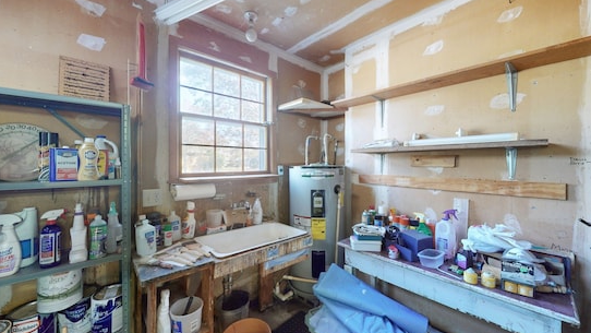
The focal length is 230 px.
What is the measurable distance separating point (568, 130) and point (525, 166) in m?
0.27

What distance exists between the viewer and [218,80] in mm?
2007

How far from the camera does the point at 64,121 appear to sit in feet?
4.15

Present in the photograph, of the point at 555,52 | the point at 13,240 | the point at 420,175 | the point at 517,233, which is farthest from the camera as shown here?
the point at 420,175

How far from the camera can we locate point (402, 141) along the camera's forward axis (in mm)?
1963

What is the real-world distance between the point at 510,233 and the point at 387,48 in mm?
1674

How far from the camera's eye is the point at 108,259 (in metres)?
1.19

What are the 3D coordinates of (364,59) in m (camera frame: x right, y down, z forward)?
(0.68, -1.06, 2.24)

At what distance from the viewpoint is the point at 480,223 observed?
162 centimetres

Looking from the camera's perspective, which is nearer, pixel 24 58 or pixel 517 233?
pixel 24 58

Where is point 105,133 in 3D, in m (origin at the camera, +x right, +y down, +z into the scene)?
(-1.17, -0.21, 1.40)

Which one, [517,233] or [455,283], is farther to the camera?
[517,233]

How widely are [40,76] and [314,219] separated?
6.82ft

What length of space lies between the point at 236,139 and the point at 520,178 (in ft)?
6.98

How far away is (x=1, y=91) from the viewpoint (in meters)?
0.95

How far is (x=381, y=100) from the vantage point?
2.12 meters

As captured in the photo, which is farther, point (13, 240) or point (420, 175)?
point (420, 175)

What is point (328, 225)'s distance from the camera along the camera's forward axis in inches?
86.1

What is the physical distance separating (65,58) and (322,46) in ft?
6.51

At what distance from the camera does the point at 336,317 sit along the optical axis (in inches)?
58.0

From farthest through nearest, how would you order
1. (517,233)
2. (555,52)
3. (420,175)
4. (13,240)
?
(420,175), (517,233), (555,52), (13,240)

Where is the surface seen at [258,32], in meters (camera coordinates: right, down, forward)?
(-0.33, -1.22, 2.04)

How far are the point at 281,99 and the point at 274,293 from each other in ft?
6.35
